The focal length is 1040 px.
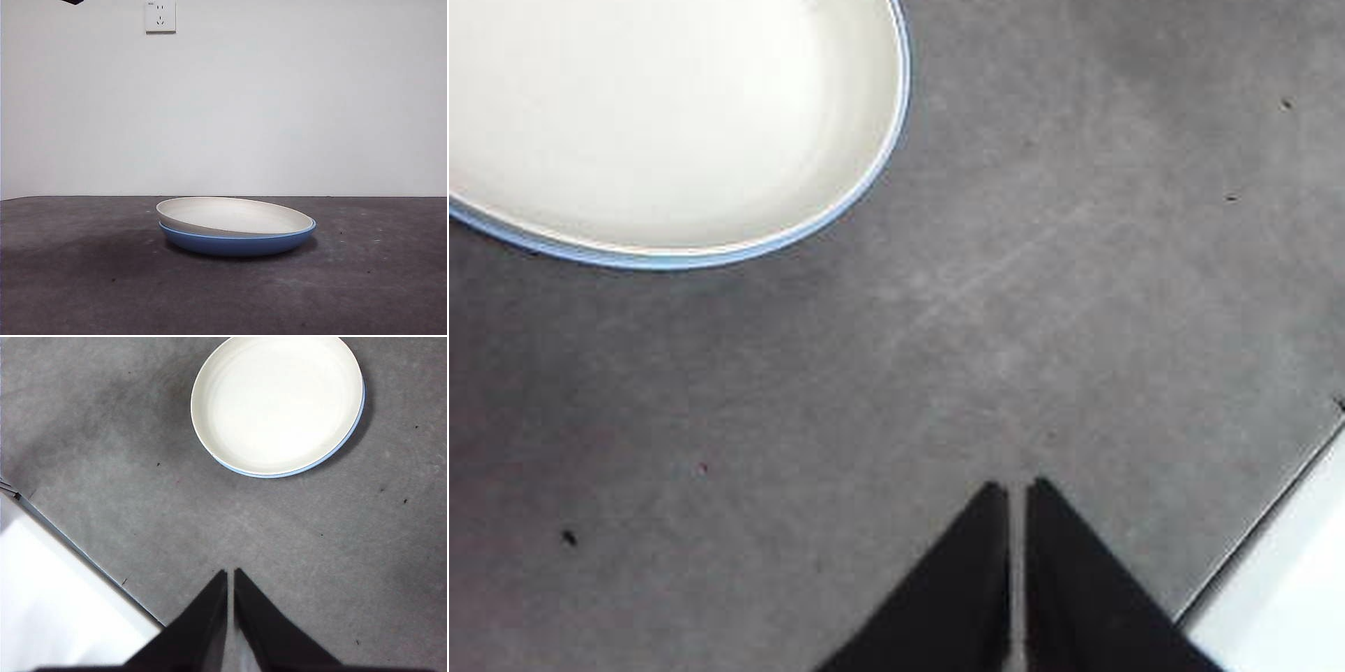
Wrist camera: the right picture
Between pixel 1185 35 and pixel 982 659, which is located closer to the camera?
pixel 982 659

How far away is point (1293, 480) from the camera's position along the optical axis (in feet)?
1.420

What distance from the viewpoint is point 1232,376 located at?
0.440 m

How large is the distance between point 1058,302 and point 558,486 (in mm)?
196

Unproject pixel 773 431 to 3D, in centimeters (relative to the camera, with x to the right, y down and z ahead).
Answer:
(-4.1, 3.1, 35.7)

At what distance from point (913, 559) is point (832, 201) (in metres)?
0.126

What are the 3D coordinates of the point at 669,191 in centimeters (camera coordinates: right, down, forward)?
(-7.7, -4.9, 36.5)

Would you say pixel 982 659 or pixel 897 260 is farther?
pixel 897 260

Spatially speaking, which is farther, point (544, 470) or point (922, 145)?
point (922, 145)

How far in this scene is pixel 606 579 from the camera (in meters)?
0.323

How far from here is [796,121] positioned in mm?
395

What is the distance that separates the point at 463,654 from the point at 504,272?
0.112m

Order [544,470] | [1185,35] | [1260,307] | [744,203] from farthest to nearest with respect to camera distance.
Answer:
[1185,35]
[1260,307]
[744,203]
[544,470]

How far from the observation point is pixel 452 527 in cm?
31.2

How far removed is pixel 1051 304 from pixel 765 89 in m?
0.139

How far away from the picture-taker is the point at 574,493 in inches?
12.89

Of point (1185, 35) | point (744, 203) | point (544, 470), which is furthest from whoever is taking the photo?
point (1185, 35)

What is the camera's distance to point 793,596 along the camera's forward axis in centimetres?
34.1

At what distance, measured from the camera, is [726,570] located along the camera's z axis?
0.336 meters

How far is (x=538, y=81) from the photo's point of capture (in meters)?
0.363

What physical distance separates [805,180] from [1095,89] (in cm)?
16.1

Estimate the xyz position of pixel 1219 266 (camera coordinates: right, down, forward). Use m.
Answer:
(0.145, -0.031, 0.460)

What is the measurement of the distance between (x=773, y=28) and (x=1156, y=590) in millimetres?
259
